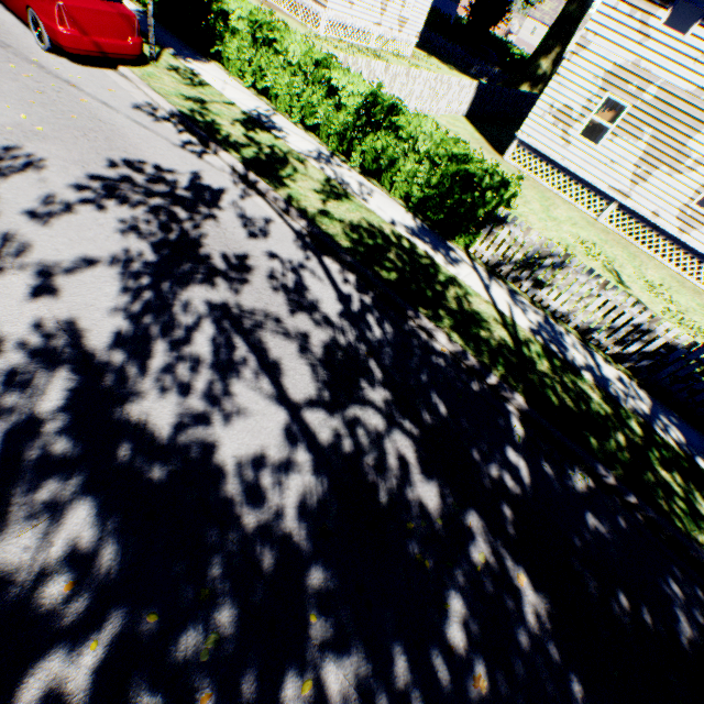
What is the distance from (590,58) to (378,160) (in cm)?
1103

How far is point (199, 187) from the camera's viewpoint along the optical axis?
263 inches

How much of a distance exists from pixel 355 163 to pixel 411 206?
6.50 feet

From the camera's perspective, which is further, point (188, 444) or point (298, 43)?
point (298, 43)

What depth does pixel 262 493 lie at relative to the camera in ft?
11.9

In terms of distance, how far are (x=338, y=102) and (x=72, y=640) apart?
10.8 metres

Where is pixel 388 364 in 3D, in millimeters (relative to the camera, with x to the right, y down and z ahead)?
(570, 196, 5441)

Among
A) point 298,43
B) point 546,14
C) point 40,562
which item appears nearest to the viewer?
point 40,562

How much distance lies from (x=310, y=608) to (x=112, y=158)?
7630 mm

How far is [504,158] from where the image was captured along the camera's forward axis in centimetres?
1623

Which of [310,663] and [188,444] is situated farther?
[188,444]

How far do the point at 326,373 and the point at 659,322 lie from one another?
430 inches

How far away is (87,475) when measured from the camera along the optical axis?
126 inches

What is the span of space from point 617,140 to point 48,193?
59.1ft

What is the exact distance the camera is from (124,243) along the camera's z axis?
16.8ft

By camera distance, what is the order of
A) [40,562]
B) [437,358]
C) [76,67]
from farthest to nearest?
[76,67] → [437,358] → [40,562]

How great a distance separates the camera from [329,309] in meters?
5.77

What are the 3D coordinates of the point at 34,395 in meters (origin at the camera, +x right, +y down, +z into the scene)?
(-3.12, 0.43, 3.46)

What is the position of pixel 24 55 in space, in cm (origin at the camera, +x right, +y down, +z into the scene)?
(-696, -631, 749)

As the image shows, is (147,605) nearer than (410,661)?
Yes

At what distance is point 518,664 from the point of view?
345 centimetres

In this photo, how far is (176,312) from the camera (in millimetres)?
4668

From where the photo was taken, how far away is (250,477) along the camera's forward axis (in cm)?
368
